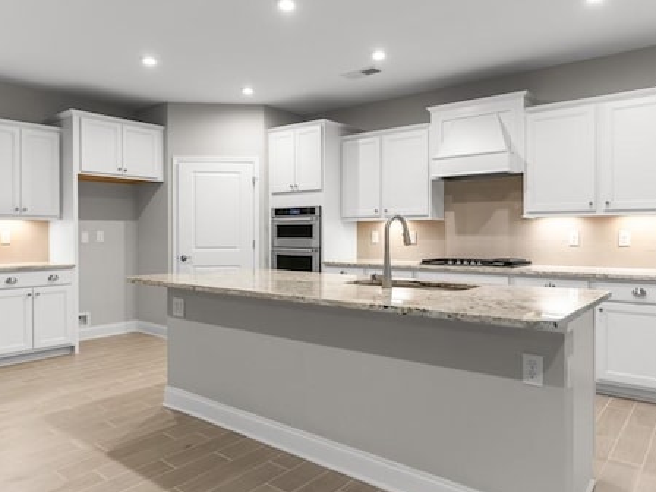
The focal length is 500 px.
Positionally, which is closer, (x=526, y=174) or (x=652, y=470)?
(x=652, y=470)

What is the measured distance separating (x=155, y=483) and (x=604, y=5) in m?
3.81

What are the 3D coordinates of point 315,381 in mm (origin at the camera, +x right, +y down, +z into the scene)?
(-61, 704, 2631)

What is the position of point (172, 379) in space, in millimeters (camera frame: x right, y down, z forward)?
(-1063, 916, 3505)

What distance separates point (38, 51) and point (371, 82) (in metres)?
2.90

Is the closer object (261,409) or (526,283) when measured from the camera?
(261,409)

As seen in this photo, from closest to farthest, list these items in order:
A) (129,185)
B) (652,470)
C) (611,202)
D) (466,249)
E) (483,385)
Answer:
(483,385) → (652,470) → (611,202) → (466,249) → (129,185)

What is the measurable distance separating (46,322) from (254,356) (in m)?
2.96

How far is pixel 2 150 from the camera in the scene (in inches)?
188

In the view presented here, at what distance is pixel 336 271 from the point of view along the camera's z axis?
5195 mm

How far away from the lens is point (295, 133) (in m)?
5.56

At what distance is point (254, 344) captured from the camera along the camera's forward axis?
2.94 m

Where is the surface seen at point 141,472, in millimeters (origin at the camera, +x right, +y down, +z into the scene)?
(-930, 1131, 2577)

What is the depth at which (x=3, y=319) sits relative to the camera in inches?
181

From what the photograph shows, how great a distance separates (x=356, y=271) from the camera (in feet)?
16.5

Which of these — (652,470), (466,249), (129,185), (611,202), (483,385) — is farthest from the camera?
(129,185)

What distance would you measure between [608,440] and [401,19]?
2.97m

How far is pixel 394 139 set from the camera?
5.05m

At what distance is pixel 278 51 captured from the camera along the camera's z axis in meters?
4.12

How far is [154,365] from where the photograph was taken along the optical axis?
15.1 feet

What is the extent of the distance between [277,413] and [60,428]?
4.61 feet

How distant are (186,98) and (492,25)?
3.45 m
